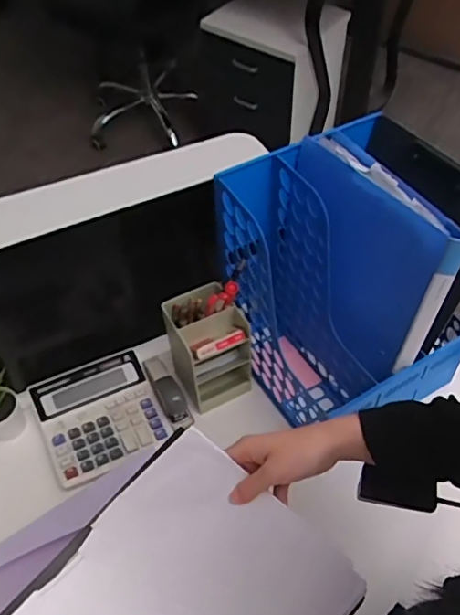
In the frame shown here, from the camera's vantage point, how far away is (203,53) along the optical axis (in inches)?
79.86

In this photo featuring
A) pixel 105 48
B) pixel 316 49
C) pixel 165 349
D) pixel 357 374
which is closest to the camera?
pixel 357 374

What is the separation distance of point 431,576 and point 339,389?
30.8 centimetres

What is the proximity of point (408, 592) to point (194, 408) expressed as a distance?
0.37 metres

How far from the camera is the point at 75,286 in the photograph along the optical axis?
932 millimetres

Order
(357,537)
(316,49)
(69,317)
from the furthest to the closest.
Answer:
(316,49) > (69,317) > (357,537)

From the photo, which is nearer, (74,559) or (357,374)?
(74,559)

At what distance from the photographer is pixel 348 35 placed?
2.24m

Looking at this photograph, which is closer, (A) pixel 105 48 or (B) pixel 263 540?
(B) pixel 263 540

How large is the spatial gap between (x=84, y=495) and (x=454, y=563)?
0.44m

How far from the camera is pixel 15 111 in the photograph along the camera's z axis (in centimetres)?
227.6

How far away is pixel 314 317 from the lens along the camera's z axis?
0.75m

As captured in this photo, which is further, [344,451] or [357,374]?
[357,374]

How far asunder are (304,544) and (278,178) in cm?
42.5

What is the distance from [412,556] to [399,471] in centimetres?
15.3

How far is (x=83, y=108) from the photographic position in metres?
2.35

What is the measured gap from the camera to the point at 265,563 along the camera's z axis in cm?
45.7

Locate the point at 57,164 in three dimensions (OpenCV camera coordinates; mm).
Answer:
(-675, -551, 2342)

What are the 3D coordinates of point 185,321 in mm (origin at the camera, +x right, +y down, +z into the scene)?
(-54, 21, 697)

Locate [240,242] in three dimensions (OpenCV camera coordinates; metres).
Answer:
(0.014, -0.073, 0.666)

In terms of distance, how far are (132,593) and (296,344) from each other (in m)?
0.48

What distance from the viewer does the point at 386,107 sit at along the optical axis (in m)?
2.67

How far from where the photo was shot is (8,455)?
0.73 m
